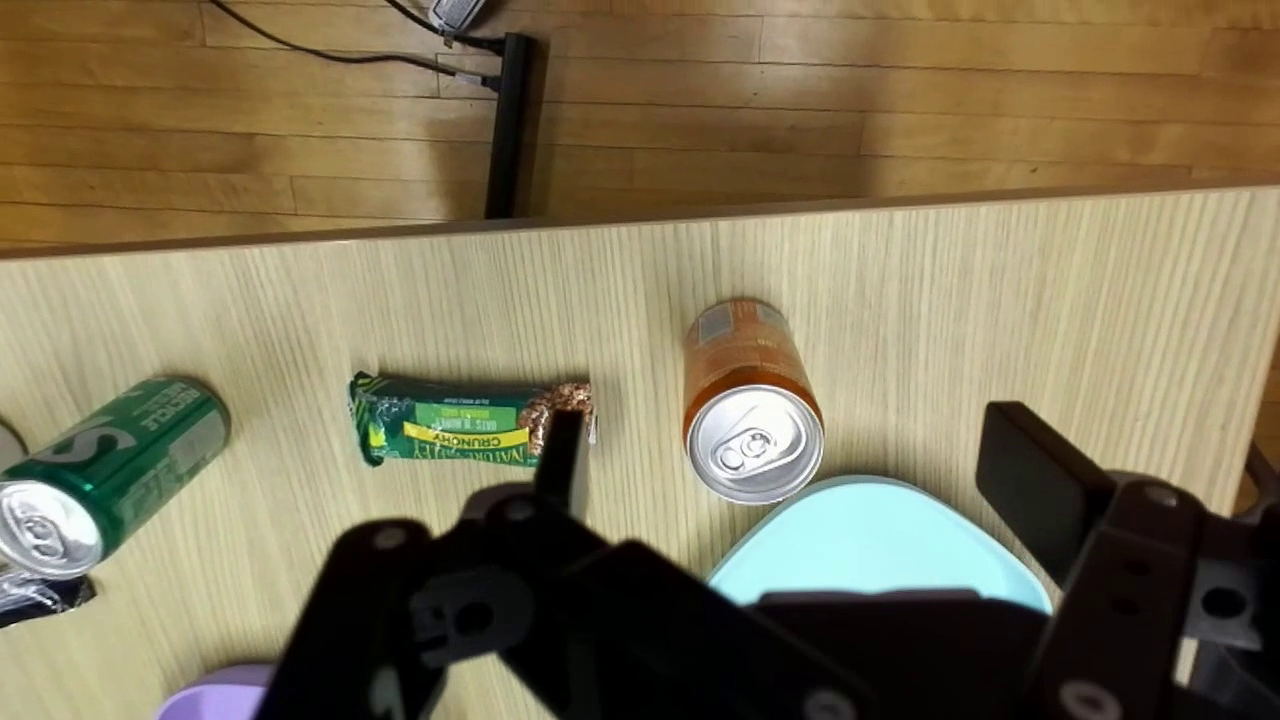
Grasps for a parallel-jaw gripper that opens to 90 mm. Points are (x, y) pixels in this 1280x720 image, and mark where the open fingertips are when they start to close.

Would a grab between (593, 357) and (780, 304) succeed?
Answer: No

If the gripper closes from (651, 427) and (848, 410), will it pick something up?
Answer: Yes

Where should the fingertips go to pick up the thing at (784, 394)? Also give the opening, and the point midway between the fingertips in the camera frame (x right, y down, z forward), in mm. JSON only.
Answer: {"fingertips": [[663, 424], [837, 394]], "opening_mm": 77, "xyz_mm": [45, 25, 320]}

